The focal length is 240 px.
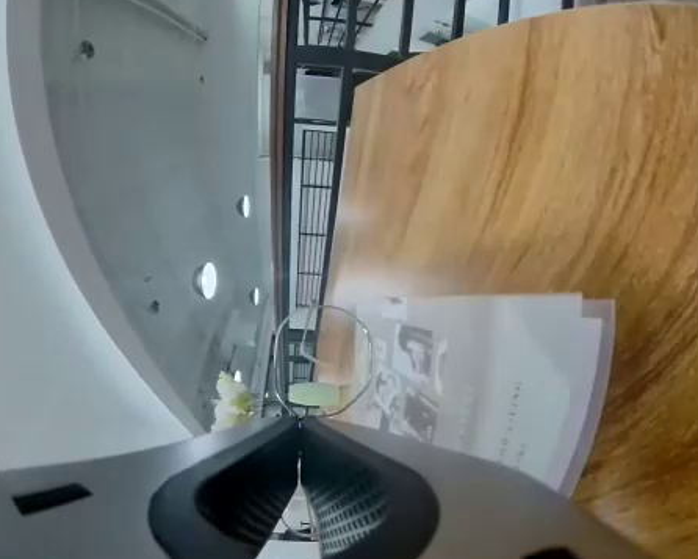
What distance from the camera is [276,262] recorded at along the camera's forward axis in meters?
1.007

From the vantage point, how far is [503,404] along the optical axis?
89 millimetres

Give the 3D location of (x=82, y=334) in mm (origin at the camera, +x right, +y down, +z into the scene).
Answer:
(-1860, 346, 995)

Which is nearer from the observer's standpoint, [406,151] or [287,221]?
[406,151]

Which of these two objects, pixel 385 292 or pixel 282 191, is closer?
pixel 385 292

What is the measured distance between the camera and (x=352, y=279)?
516mm

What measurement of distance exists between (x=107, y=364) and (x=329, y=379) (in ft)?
6.474

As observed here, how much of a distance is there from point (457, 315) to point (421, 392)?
0.061 m

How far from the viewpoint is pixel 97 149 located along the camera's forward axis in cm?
172.7

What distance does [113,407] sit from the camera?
1.694 metres

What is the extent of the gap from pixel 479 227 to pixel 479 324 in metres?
0.084

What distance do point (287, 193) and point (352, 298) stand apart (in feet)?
1.786

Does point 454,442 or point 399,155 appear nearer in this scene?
point 454,442

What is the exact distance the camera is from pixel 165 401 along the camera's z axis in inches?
64.75

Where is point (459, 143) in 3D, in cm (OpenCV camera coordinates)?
(9.3, -11.1, 18.3)

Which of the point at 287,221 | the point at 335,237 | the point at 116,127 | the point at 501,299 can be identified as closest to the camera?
the point at 501,299

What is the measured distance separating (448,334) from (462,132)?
15.9cm

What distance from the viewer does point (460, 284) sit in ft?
0.600

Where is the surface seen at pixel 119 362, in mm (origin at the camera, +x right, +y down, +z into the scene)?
(-1724, 610, 1210)

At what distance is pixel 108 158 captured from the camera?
1945mm

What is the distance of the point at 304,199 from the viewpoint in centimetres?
677.5

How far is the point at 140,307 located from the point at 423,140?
3935 mm

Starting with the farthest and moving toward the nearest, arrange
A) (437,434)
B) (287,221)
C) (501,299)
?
(287,221), (437,434), (501,299)
